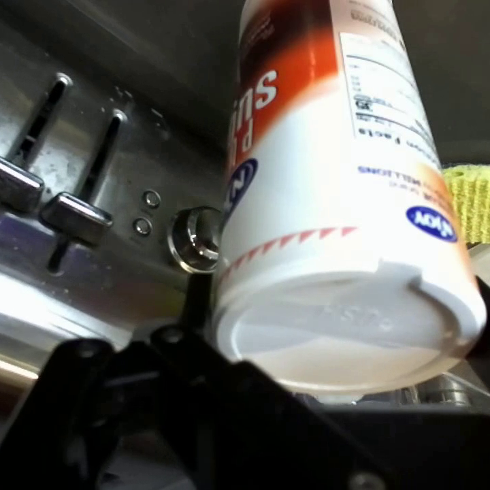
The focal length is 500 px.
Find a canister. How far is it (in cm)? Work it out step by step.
Pixel: (331, 170)
Opposite edges: (226, 197), (451, 197)
Span in pixels = 451 - 226 = 225 px
Physical span ≈ 6.6 cm
Distance = focal length × physical span / span in pixels = 500 × 6.6 / 225 = 14.7 cm
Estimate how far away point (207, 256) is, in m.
0.264
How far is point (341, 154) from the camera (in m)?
0.138
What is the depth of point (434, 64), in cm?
29.8
